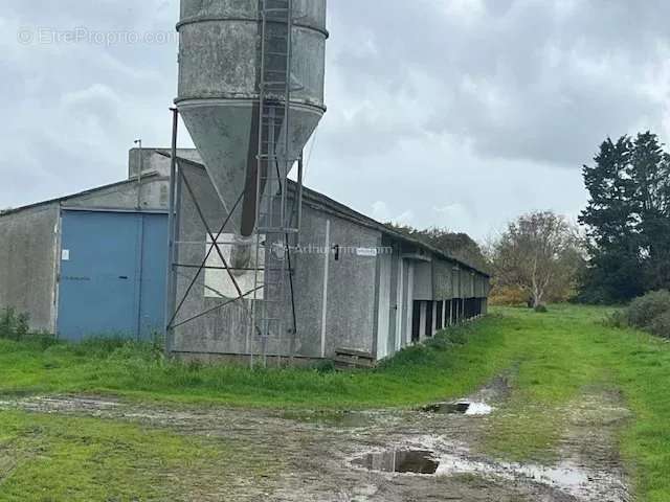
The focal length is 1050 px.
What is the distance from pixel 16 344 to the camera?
2197 centimetres

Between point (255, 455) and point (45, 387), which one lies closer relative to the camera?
point (255, 455)

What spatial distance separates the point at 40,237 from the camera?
944 inches

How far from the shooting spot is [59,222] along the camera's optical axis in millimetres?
23844

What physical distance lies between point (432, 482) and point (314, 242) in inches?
379

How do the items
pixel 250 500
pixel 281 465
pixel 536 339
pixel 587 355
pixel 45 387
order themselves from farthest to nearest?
pixel 536 339, pixel 587 355, pixel 45 387, pixel 281 465, pixel 250 500

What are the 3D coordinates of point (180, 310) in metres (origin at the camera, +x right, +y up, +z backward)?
(-3.03, -1.16, -20.53)

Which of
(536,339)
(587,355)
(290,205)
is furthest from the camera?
(536,339)

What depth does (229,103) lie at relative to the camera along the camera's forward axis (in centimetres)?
1866

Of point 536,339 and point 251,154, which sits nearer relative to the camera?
point 251,154

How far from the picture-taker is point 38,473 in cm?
999

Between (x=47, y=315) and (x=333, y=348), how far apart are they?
7.51m

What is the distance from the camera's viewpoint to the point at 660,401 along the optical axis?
18469mm

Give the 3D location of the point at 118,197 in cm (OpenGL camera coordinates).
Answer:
(-497, 124, -2411)

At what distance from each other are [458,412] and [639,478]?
5.21 metres

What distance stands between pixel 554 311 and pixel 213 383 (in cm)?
4888

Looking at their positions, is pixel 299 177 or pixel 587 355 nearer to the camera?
pixel 299 177

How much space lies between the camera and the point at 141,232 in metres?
23.8

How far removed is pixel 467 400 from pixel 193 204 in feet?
21.6

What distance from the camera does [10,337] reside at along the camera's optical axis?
22.9 meters

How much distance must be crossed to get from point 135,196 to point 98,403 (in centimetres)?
944

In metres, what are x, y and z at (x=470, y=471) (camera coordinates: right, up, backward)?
(1.50, -2.45, -11.63)

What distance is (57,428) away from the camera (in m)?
12.8
